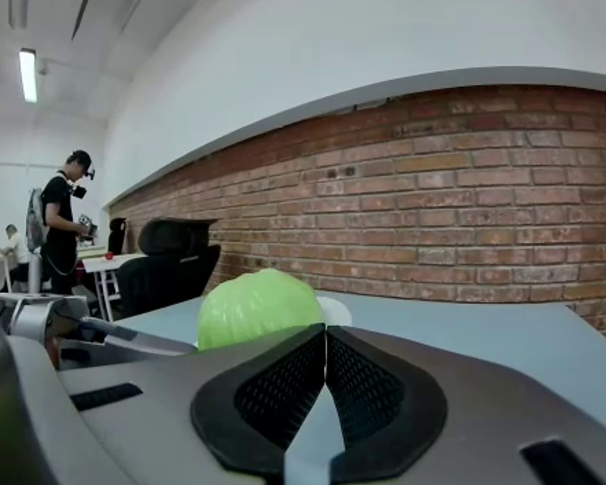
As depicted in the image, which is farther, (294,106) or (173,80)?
(173,80)

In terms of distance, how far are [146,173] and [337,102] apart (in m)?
1.561

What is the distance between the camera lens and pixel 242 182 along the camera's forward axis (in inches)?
37.72

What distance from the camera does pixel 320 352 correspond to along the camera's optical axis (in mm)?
104

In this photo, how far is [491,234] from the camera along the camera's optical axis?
45.1 centimetres

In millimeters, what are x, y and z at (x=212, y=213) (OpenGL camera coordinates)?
(-509, 154, -1117)

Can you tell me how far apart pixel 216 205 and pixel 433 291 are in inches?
42.49

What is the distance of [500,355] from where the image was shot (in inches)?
10.82

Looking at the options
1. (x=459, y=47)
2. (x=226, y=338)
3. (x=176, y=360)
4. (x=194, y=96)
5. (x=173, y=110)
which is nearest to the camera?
(x=176, y=360)

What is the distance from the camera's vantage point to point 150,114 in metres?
1.356

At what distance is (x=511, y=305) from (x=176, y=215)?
1816 millimetres

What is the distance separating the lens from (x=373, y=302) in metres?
0.624

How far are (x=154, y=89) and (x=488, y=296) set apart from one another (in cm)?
252.1

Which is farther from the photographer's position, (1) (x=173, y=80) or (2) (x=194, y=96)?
(1) (x=173, y=80)

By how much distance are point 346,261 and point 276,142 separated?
1.885 ft

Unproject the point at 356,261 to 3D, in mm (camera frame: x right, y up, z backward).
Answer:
(182, -68, -692)

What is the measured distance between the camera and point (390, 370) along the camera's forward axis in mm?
65

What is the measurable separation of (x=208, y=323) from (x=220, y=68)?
47.96 inches

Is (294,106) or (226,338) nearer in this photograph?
(226,338)

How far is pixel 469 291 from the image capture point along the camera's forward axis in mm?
500

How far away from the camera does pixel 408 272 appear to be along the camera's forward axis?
1.964ft

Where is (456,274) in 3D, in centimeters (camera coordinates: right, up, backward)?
(45.2, -10.4, -51.8)

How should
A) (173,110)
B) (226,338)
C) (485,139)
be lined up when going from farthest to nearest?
(173,110)
(485,139)
(226,338)
